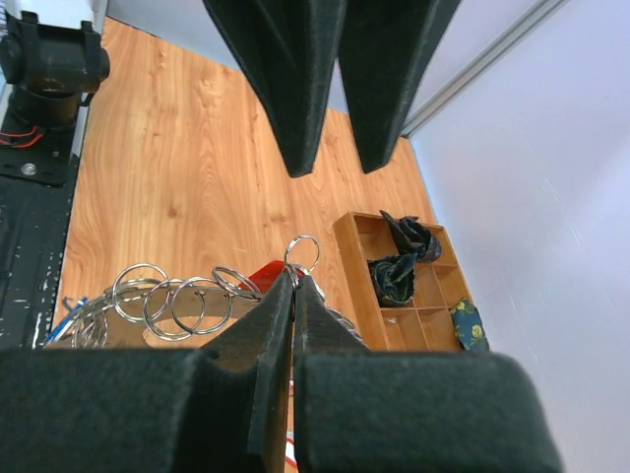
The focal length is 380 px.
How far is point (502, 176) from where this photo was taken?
0.79 m

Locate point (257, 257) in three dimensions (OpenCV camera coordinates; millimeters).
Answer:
(-79, 34, 558)

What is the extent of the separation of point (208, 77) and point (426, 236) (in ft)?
1.58

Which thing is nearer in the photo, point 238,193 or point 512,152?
point 238,193

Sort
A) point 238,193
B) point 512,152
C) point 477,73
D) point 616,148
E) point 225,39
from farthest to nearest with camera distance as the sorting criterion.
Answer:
point 477,73, point 512,152, point 616,148, point 238,193, point 225,39

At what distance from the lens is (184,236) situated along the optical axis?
50.7 centimetres

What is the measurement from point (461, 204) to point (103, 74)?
730 millimetres

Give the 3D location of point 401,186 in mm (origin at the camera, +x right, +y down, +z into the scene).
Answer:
(203, -107, 872)

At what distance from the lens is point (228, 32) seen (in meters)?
0.14

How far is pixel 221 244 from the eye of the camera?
534mm

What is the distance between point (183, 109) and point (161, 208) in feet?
0.63

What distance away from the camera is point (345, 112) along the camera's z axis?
36.77 inches

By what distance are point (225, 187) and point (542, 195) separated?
1.916ft

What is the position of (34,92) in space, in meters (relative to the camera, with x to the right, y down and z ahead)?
(-0.296, -0.151, 0.404)

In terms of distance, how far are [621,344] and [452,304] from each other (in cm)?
25.9

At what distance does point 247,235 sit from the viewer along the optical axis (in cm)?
56.7

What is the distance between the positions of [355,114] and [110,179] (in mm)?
427

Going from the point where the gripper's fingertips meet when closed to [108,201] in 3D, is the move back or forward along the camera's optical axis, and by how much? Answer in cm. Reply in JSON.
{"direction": "forward", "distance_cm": 32.2}

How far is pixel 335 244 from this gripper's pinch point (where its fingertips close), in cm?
51.5

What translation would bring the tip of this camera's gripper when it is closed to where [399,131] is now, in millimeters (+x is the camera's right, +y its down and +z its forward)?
(40, -59, 0)

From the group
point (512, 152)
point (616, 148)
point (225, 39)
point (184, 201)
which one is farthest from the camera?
point (512, 152)

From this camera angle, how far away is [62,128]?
0.46m

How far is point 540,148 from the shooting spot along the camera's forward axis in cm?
73.6

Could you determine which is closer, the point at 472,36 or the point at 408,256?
the point at 408,256

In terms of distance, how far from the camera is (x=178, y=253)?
491 mm

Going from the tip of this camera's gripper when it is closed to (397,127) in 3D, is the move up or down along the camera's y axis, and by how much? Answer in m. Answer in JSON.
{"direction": "up", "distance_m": 0.061}
